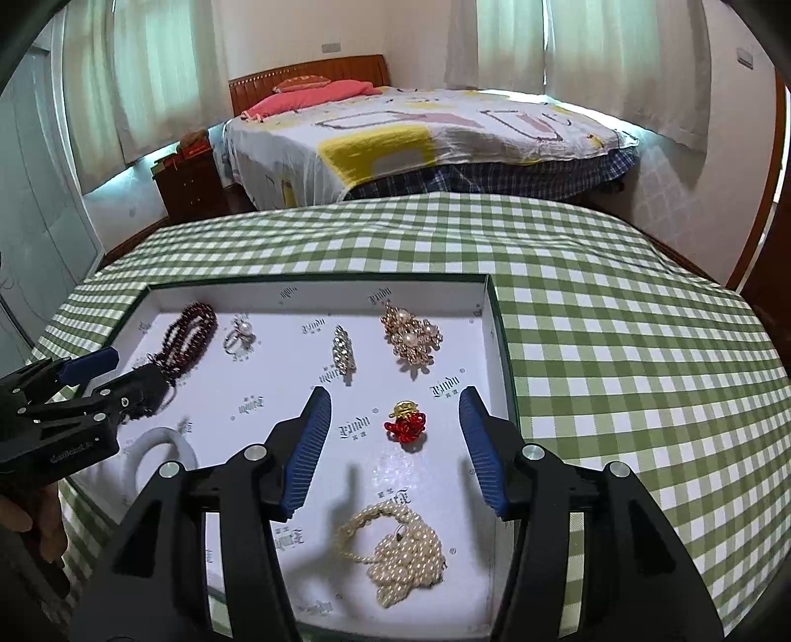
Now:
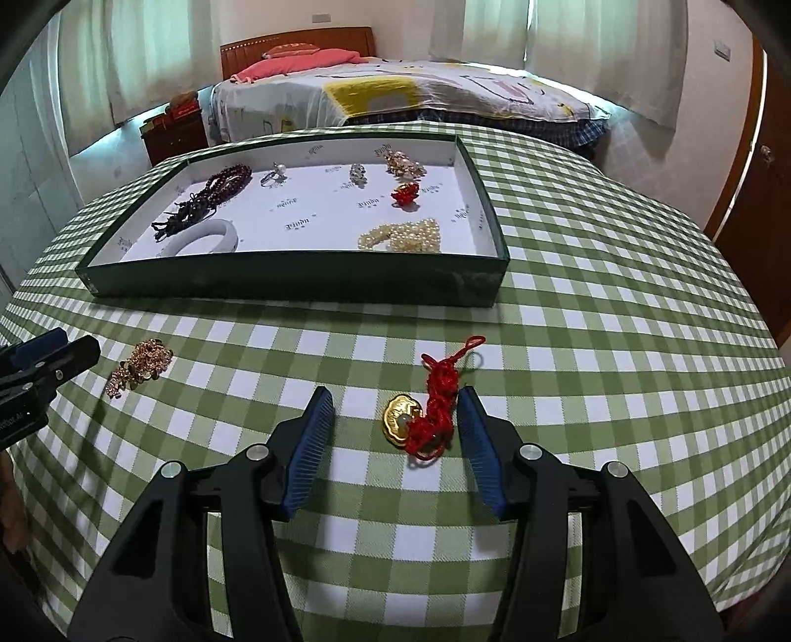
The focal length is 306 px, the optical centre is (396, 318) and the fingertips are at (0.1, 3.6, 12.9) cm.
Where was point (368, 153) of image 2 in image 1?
[360, 299]
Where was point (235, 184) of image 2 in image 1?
[195, 346]
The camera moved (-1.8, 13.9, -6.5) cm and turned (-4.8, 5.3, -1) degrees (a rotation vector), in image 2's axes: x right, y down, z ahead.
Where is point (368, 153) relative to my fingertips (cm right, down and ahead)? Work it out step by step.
In image 1: (360, 299)
Lens distortion: too large to triangulate
Depth ≈ 28.3 cm
Right of the camera ≈ -2.9 cm
Down from the camera ≈ -17.1 cm
From the fingertips = (right, down, depth) - fingertips = (-2.9, -17.1, 28.3) - (0.1, 3.6, 12.9) = (-3.0, -20.7, 15.4) cm
Between the fingers? no
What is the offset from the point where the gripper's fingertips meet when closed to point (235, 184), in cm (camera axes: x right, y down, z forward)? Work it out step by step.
In image 1: (195, 346)
Lens distortion: too large to triangulate
Depth ≈ 25.5 cm
Right of the camera ≈ -16.2 cm
Down from the camera ≈ -13.5 cm
From the fingertips = (right, down, depth) - fingertips = (-16.2, -13.5, 25.5) - (0.1, 3.6, 12.9) = (-16.3, -17.1, 12.6) cm
Between the fingers? no
